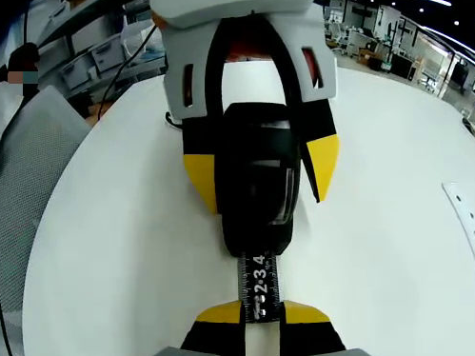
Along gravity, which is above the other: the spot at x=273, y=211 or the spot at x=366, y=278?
The spot at x=273, y=211.

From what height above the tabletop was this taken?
0.140 metres.

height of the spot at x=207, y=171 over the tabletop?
0.052 metres.

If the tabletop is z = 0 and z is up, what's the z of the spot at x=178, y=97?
0.094 metres.

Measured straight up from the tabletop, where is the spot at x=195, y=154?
0.062 metres.

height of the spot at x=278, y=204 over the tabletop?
0.058 metres.

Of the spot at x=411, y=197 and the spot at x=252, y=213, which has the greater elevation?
The spot at x=252, y=213.

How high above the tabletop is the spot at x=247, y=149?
0.078 metres.

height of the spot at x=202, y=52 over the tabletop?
0.118 metres.

